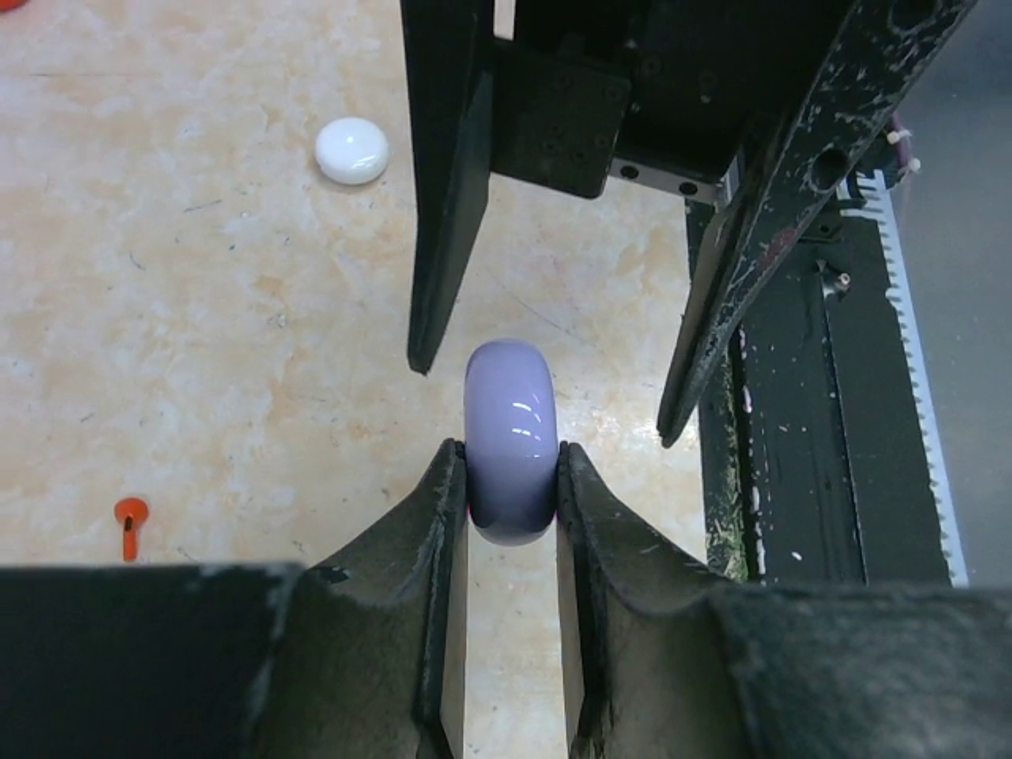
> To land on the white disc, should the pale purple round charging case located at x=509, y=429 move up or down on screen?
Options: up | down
up
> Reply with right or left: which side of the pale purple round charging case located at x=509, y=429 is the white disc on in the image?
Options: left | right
left
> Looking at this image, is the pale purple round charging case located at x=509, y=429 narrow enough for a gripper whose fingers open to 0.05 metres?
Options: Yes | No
Yes
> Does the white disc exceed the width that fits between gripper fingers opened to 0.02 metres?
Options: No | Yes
Yes
